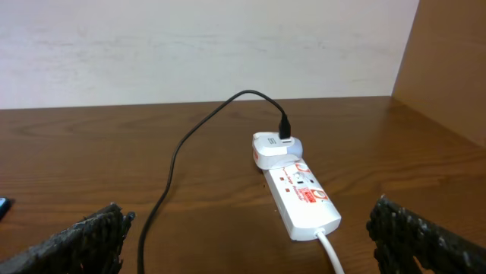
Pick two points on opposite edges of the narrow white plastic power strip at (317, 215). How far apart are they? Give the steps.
Actual size ≈ 6.7 cm
Endpoints: (286, 229), (335, 208)
Size in the image = sqrt((335 - 286)^2 + (229 - 208)^2) = 53 px
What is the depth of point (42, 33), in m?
0.489
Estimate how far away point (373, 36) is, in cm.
61.6
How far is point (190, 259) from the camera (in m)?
0.261
